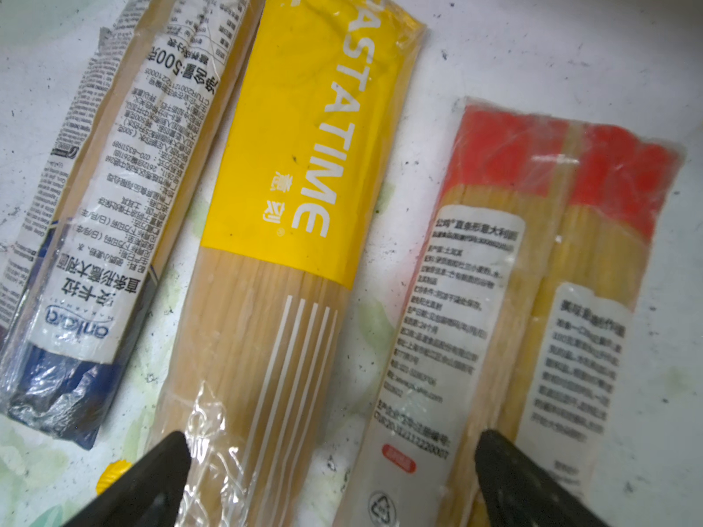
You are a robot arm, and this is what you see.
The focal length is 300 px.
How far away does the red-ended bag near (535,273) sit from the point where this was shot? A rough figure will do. 0.11 metres or so.
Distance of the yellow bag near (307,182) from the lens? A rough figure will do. Approximately 0.13 metres.
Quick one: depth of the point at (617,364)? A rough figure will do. Depth: 0.11 metres.
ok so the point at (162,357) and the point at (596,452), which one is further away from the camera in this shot The point at (162,357) is the more distant one.
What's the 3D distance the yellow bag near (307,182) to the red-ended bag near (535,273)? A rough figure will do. It's about 0.10 metres.
